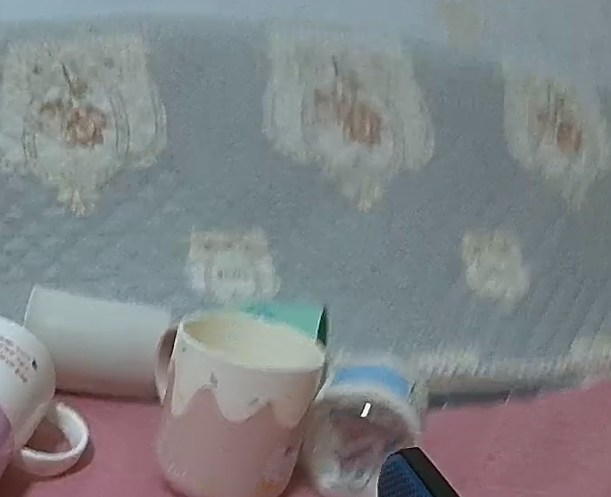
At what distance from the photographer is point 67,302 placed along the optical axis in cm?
36.8

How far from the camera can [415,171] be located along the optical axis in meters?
0.58

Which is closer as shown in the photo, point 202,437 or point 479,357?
point 202,437

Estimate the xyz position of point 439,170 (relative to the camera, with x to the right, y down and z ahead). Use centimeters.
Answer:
(15.0, -8.5, 58.8)

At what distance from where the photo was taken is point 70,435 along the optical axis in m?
0.29

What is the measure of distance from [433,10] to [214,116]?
35.1 cm

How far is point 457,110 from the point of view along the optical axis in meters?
0.60

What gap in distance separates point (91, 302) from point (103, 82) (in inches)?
10.48

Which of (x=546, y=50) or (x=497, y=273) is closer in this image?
(x=497, y=273)

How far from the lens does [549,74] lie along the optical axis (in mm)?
642

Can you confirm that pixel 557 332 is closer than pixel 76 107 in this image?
No

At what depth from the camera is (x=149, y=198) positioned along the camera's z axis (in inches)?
20.64

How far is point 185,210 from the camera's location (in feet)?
1.73

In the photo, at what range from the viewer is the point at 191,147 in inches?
21.17

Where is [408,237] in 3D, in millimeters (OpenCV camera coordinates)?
(109, -12, 568)

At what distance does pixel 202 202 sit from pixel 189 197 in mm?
14

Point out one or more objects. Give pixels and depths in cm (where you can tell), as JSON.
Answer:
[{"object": "green cup", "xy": [299, 315]}, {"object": "grey quilted floral cover", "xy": [331, 153], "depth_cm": 56.4}, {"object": "plain white cup", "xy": [103, 347], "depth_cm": 36.4}]

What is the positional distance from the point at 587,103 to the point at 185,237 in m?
0.55
